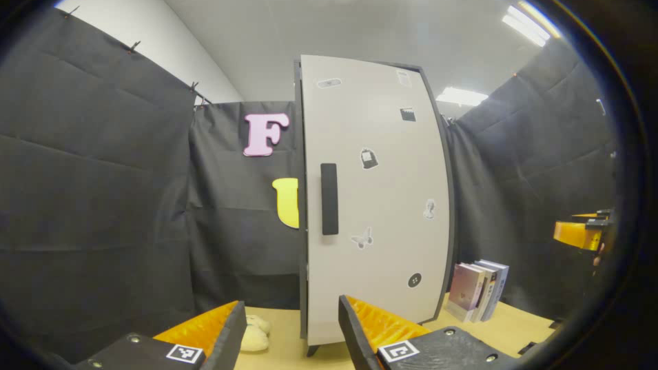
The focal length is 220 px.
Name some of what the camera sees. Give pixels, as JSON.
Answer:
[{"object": "shut cabinet door", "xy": [378, 204]}]

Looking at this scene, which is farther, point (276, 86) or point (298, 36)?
point (276, 86)

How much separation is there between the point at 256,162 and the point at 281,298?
875mm

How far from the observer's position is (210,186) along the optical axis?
1017 mm

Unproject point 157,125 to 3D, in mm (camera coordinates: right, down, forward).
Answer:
(-858, -362, 837)

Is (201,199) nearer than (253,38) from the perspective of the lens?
Yes

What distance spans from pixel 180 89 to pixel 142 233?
102.0 cm

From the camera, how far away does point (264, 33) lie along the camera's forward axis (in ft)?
5.617

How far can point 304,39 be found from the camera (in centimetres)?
190.7

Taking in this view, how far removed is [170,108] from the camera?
0.940m

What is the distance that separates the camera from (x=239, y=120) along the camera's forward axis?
1245 millimetres

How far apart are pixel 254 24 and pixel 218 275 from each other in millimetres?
2452

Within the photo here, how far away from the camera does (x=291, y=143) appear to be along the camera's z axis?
1.332m

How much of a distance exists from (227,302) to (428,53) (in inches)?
131.53

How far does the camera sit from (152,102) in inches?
31.45

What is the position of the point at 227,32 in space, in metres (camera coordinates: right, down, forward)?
(-0.933, -1.811, 1.570)

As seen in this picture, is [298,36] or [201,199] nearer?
[201,199]

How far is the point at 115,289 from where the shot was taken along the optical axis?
0.468 metres
